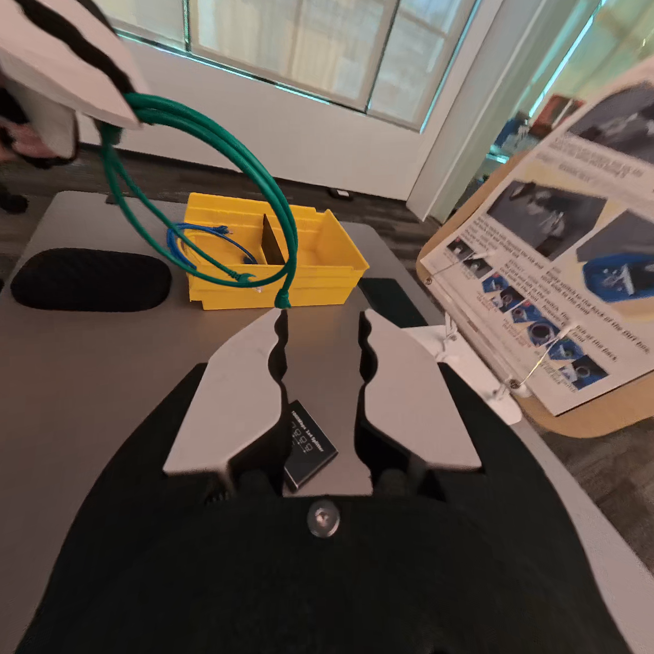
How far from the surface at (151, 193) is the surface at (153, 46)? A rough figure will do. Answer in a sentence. The segment joining the surface at (153, 46) and the surface at (151, 193) has a length of 38 in.
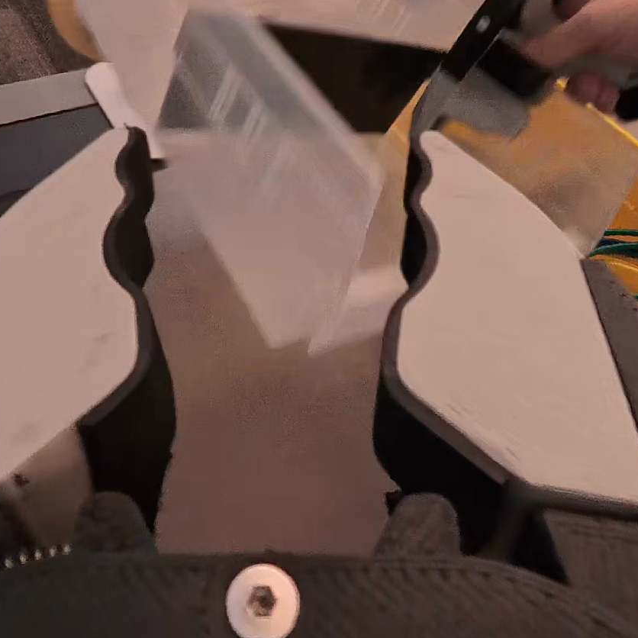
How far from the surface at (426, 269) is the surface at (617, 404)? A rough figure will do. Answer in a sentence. The segment joining the surface at (617, 404) and the surface at (426, 269) has a length of 1 in.
